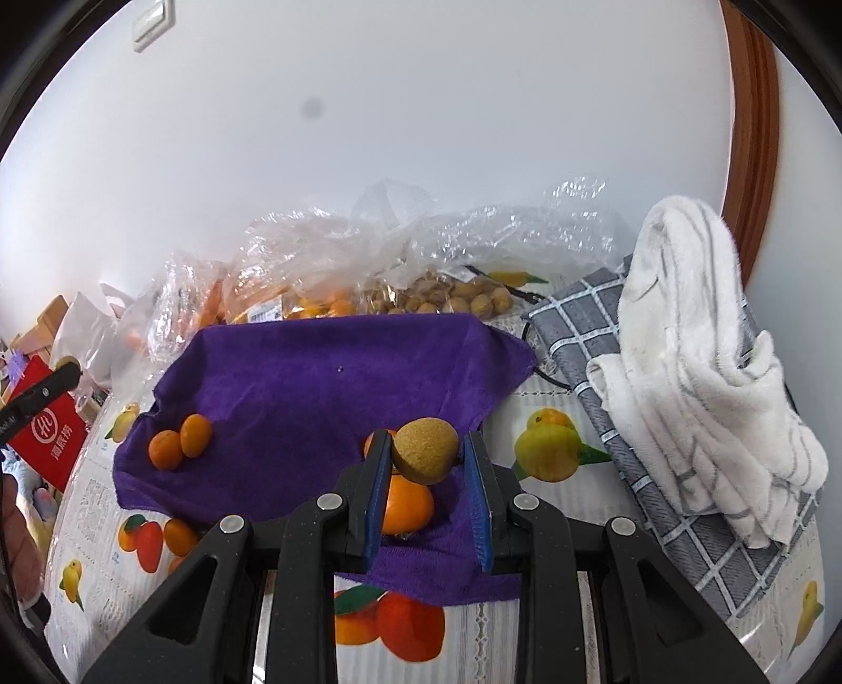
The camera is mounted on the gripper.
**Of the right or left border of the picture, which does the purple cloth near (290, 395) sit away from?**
Right.

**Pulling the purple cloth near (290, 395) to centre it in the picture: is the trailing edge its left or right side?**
Left.

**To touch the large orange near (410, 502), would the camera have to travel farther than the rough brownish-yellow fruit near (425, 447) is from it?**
Yes.

